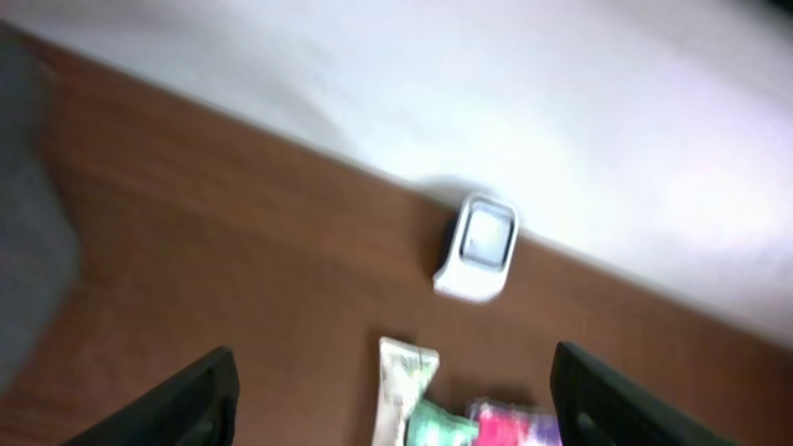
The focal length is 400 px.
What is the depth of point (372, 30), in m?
0.398
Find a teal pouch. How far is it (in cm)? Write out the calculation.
Location: (436, 428)
Edges: (409, 423), (476, 423)
Span in the image = 476 - 409 = 67 px
Actual span ~ 8.2 cm
Distance = focal length * actual span / span in the image = 400 * 8.2 / 67 = 49.0 cm
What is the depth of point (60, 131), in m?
0.476
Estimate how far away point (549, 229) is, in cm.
65.2
